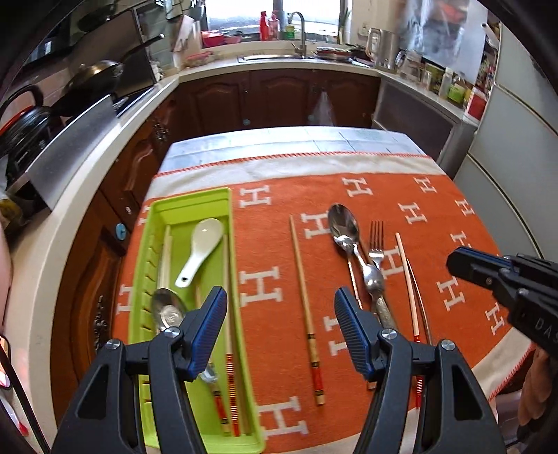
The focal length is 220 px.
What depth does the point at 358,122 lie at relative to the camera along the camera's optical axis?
112.3 centimetres

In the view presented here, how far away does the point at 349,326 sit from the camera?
9.0cm

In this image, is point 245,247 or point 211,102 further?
point 211,102

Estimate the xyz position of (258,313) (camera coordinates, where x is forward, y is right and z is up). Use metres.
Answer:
(0.223, -0.021, -0.083)

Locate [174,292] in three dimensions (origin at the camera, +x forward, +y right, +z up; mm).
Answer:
(232, -125, -67)

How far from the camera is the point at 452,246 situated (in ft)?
0.892

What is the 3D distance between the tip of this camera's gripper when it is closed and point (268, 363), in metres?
0.111

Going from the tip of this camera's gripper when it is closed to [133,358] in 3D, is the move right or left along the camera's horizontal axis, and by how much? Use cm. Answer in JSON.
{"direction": "left", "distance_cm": 5.7}

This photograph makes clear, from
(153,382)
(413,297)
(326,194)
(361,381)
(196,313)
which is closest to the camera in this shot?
(153,382)

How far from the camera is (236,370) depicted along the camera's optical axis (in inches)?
7.24

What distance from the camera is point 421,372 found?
5.9 cm

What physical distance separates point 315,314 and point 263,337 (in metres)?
0.061

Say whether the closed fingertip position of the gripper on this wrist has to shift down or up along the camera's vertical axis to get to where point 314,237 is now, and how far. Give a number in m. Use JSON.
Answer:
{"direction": "up", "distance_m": 0.035}

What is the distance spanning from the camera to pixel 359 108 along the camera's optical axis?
1046 millimetres

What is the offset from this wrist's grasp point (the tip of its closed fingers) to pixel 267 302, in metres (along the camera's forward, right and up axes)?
(0.100, -0.011, -0.037)

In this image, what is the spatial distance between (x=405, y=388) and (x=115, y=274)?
477mm

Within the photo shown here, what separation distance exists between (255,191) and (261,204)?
0.099ft

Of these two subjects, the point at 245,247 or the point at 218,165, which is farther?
the point at 218,165

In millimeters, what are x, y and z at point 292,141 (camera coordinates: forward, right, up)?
(445, 33, 213)

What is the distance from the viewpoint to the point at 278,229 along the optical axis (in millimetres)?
292

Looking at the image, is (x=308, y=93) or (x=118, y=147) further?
(x=308, y=93)

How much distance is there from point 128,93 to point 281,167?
93.9 centimetres

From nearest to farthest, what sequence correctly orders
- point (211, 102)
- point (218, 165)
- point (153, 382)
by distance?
point (153, 382) < point (218, 165) < point (211, 102)

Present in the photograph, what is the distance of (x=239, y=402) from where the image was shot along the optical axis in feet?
0.526

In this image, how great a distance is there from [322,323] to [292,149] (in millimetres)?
346

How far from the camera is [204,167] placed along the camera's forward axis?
0.383m

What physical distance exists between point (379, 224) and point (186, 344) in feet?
0.988
